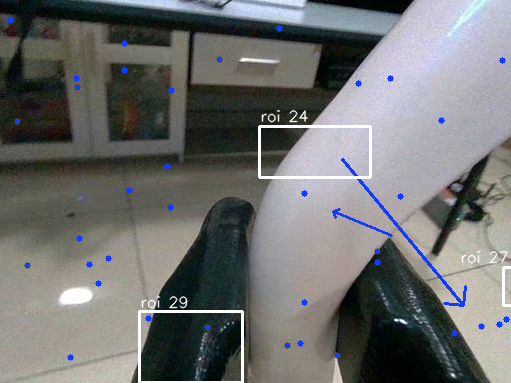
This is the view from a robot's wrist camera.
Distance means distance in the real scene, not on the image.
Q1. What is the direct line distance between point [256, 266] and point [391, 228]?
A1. ~2.6 cm

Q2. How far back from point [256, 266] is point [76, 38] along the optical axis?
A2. ~95.7 cm

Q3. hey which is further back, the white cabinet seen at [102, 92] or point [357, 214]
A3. The white cabinet seen at [102, 92]

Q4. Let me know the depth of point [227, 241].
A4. ~7.1 cm

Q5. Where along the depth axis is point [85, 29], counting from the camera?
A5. ~102.2 cm

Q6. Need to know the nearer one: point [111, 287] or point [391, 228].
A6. Point [391, 228]

